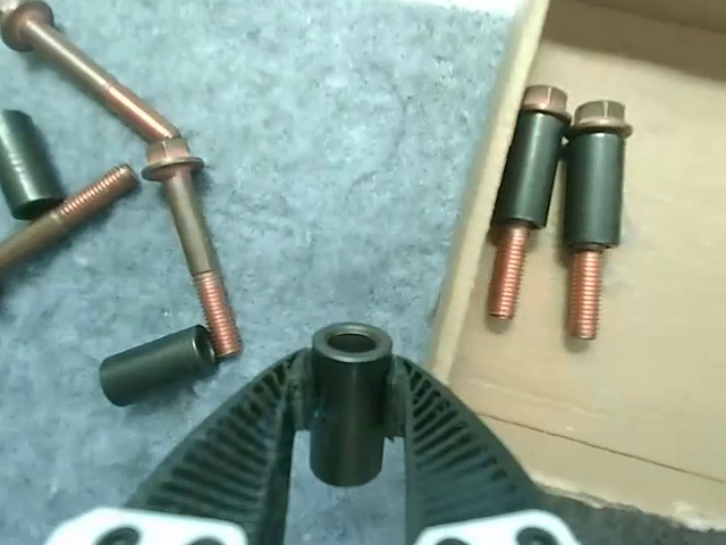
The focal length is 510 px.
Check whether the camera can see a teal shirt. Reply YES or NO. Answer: NO
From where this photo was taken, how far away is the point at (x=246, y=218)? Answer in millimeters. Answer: 184
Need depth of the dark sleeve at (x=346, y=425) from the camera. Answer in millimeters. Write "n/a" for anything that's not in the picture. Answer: 111
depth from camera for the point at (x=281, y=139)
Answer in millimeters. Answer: 186
